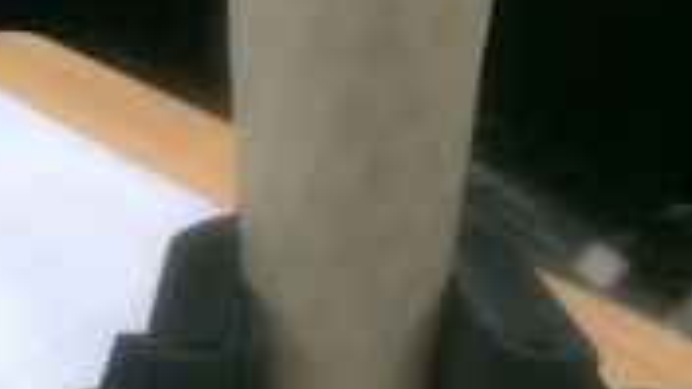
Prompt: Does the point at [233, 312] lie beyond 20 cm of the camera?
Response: no

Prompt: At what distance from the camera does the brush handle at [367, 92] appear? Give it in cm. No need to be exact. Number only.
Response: 7

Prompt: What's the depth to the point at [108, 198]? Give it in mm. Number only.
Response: 356

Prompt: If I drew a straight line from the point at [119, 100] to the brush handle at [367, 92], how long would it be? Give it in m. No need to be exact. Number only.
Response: 0.42

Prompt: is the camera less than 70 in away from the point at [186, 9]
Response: yes

